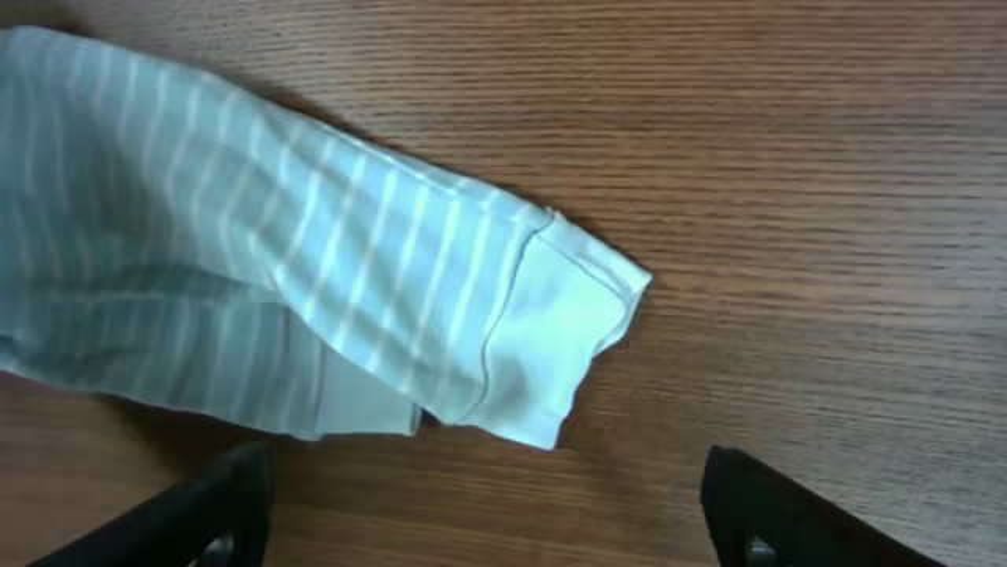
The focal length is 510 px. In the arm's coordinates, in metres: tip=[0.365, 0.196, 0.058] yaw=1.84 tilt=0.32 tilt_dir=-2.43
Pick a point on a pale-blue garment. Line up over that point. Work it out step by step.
Pale-blue garment: pixel (268, 277)
Spot straight below the gripper: (528, 364)
Error right in the image ≈ -0.084 m
Error up in the image ≈ 0.025 m
Image right, in the arm's axes = (cos(yaw), sin(yaw)) = (cos(1.84), sin(1.84)) = (-0.266, 0.964)
Image up, in the arm's axes = (-sin(yaw), cos(yaw)) = (-0.964, -0.266)
Move = error right * image right + error up * image up = -0.084 * (-0.266, 0.964) + 0.025 * (-0.964, -0.266) = (-0.002, -0.088) m
Target = tip + move = (0.365, 0.196) + (-0.002, -0.088) = (0.363, 0.108) m
Length of the move = sqrt((-0.002)^2 + (-0.088)^2) = 0.088 m
Lined up already (within 0.02 m)? 0.088 >= 0.02, so no
